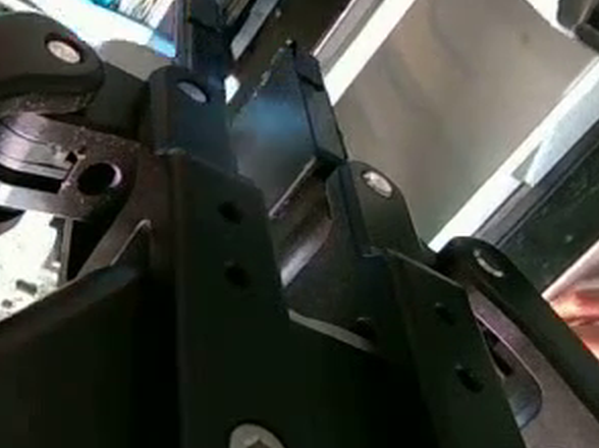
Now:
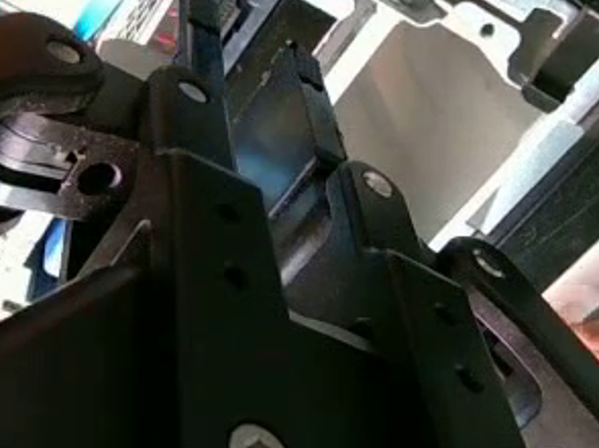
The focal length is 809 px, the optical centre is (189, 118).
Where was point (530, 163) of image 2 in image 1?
[578, 113]
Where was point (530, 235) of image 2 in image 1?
[581, 185]
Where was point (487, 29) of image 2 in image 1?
out of view
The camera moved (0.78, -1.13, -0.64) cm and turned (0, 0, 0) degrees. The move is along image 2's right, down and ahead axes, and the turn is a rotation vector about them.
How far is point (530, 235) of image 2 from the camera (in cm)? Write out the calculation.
In image 1: (581, 185)
Lens distortion: small
With the camera's turn undone = (581, 185) rotated by (0, 0, 0) degrees = (581, 185)
Shift in x = 581 - 530 = 51 px
Pixels from centre = 581 - 189 = 392 px
Depth = (focal length · move right - pixels from centre · move ahead) / shift = (809 · 0.78 - 392 · (-0.64)) / 51 = (631.02 - (-250.88)) / 51 = 881.9 / 51 = 17.3 cm
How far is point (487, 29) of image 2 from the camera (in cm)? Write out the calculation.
In image 1: out of view, so can't triangulate
Depth by eye ≈ 16.6 cm
